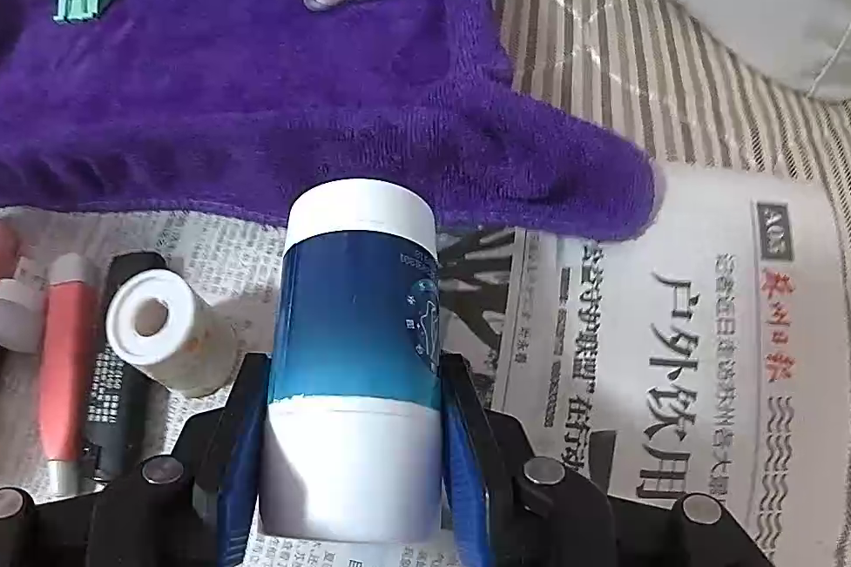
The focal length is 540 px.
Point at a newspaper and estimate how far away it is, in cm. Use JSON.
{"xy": [692, 338], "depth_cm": 12.9}
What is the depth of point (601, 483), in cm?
11.8
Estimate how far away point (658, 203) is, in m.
0.151
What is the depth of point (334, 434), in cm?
8.8
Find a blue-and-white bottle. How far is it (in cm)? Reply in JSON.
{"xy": [352, 364], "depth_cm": 9.3}
